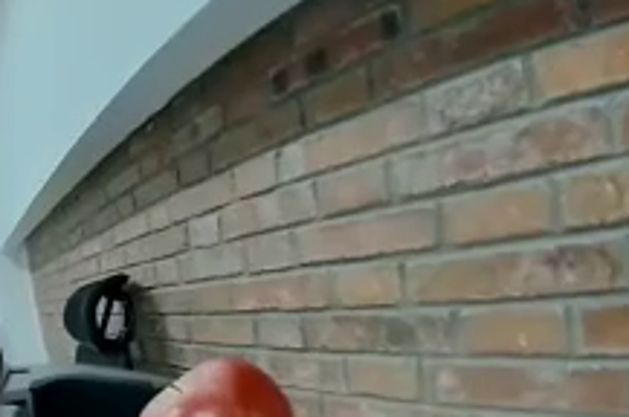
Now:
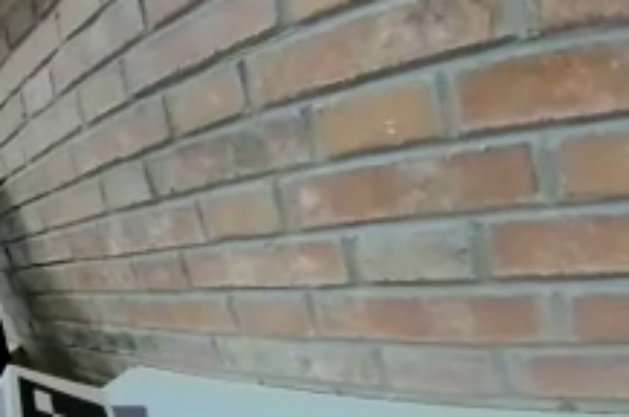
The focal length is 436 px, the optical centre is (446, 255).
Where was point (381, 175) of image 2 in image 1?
[510, 374]
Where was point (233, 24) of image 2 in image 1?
[397, 233]
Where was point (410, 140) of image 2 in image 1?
[538, 352]
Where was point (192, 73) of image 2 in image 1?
[356, 261]
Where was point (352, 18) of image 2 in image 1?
[500, 252]
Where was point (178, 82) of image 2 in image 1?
[342, 264]
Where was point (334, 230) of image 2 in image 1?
[465, 408]
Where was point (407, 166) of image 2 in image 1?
[533, 372]
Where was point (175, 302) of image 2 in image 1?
out of view
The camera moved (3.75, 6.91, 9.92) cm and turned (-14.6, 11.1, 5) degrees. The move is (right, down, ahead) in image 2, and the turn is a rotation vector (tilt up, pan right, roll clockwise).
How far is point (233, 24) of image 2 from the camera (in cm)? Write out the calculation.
Match in image 1: (397, 233)
Lens distortion: too large to triangulate
Depth ~ 33.0 cm
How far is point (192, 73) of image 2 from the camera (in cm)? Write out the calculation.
Match in image 1: (356, 261)
Lens distortion: too large to triangulate
Depth ~ 36.3 cm
